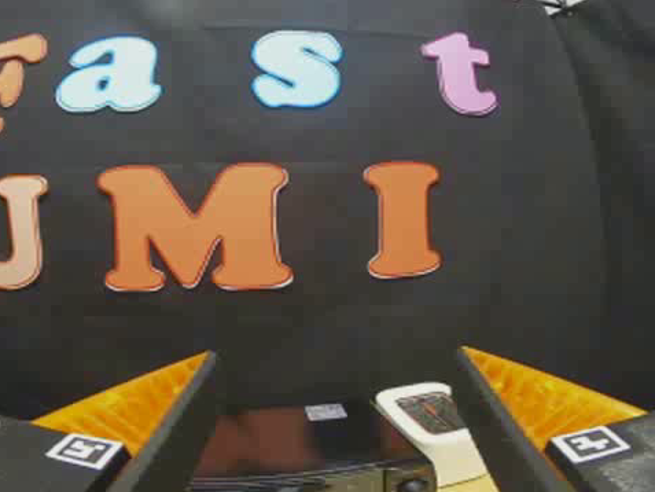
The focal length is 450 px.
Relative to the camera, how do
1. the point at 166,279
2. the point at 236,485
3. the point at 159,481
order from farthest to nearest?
the point at 166,279 → the point at 236,485 → the point at 159,481

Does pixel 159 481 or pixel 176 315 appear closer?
pixel 159 481

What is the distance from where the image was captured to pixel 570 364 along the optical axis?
3.530 feet

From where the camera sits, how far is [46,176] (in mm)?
821

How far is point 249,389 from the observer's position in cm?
92.0

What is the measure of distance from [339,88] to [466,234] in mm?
480

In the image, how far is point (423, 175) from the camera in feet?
3.23

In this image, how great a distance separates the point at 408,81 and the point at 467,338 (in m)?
0.71

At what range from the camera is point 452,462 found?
541 mm

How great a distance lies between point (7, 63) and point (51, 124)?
0.24m

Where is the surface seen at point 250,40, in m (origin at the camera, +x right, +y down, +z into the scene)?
(-0.177, -0.526, 0.903)

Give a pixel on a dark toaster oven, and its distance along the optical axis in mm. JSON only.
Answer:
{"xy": [305, 473], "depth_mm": 464}

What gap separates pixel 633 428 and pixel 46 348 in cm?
104.4

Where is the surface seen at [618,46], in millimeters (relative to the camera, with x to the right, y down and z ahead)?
(828, -623, 949)

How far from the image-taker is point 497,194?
1.03 m

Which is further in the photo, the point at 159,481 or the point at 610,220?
the point at 610,220

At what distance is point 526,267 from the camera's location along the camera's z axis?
3.434 ft

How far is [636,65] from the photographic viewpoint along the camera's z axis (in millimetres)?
912
